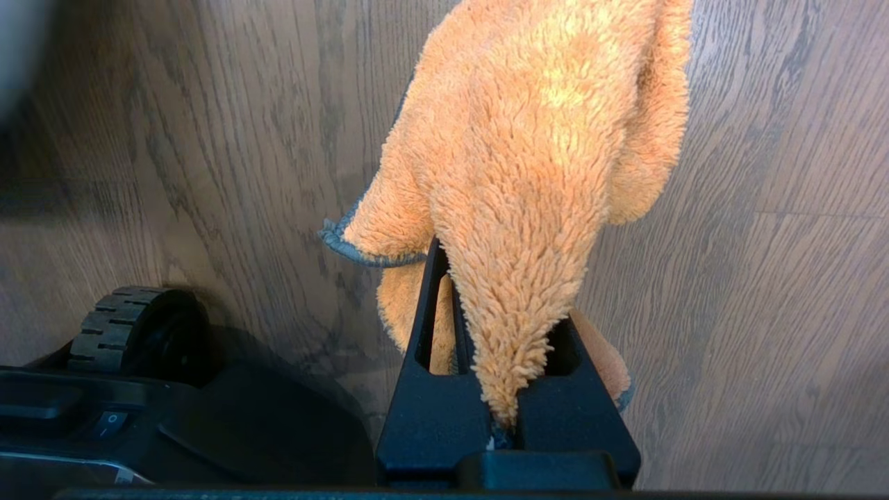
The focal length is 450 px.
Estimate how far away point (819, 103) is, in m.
0.351
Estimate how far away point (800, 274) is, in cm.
41.0
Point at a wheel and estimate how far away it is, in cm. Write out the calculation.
Pixel: (139, 334)
Edges: (81, 324), (211, 340)
Apparent span = √((211 − 81)² + (340 − 324)²) = 131 px
Physical span ≈ 12.7 cm
Depth = focal length × physical span / apparent span = 450 × 12.7 / 131 = 43.6 cm
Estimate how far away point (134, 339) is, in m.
0.410
